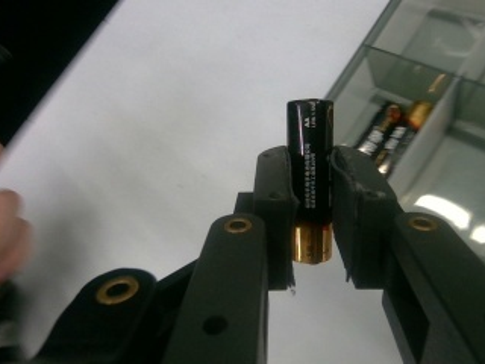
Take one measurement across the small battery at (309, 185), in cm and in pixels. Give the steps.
True size ≈ 4.6 cm
Edges: (309, 99), (309, 263)
Apparent size = 263 − 99 = 164 px
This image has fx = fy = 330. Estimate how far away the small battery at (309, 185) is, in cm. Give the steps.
Depth = focal length × true size ÷ apparent size = 330 × 4.6 ÷ 164 = 9.3 cm
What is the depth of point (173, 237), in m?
0.225
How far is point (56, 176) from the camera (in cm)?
29.6
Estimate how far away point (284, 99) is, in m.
0.226
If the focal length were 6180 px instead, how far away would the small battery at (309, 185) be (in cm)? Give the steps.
Depth = focal length × true size ÷ apparent size = 6180 × 4.6 ÷ 164 = 173.3 cm
